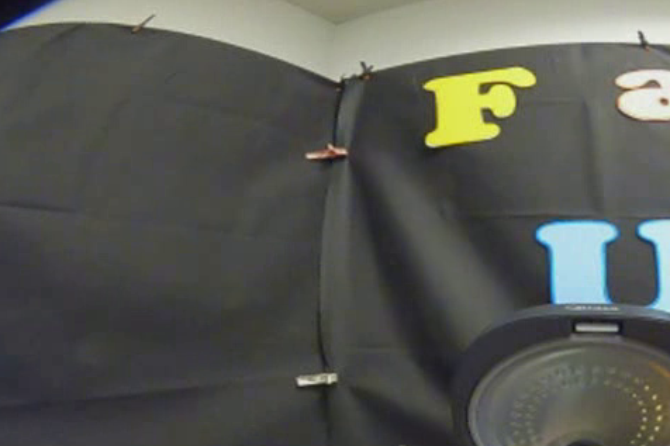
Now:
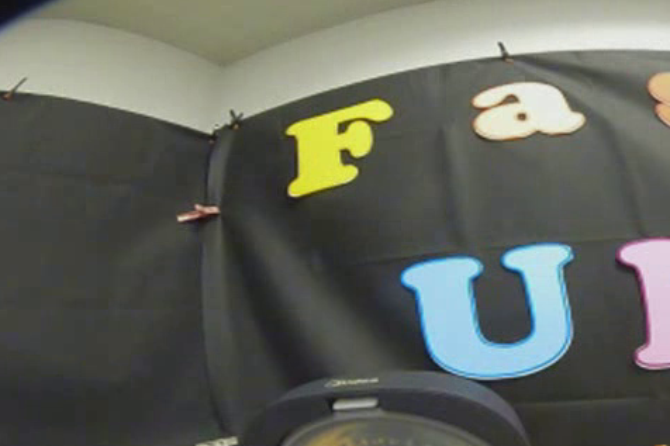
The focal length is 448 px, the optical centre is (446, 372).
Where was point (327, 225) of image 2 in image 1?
[462, 177]
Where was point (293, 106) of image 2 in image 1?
[428, 64]
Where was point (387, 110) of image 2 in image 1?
[531, 78]
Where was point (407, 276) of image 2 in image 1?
[543, 233]
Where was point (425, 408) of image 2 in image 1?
[661, 340]
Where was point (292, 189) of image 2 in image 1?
[429, 139]
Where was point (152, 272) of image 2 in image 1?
[274, 204]
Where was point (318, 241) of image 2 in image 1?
[452, 191]
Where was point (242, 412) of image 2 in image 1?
[347, 349]
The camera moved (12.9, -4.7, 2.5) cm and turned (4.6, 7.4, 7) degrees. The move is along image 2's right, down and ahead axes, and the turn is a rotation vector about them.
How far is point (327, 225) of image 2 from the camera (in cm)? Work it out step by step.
Same point in image 1: (462, 177)
Lens distortion: too large to triangulate
Depth by eye ≈ 93.3 cm
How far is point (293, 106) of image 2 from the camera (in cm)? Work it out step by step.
Same point in image 1: (428, 64)
Lens distortion: too large to triangulate
Depth by eye ≈ 92.4 cm
